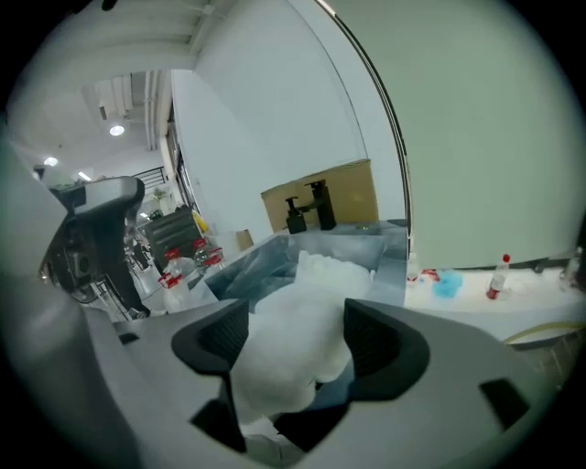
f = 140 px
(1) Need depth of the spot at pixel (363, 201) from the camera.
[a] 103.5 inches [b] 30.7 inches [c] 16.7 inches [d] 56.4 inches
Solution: c
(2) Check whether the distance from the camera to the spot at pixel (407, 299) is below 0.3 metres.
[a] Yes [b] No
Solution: b
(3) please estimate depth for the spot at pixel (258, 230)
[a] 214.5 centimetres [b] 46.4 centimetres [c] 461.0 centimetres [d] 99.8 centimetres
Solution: d
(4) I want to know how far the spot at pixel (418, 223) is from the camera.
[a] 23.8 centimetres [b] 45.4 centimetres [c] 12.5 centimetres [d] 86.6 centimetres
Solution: b
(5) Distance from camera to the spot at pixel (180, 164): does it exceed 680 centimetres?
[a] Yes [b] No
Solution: b
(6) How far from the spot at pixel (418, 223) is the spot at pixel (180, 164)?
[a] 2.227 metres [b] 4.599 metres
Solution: b
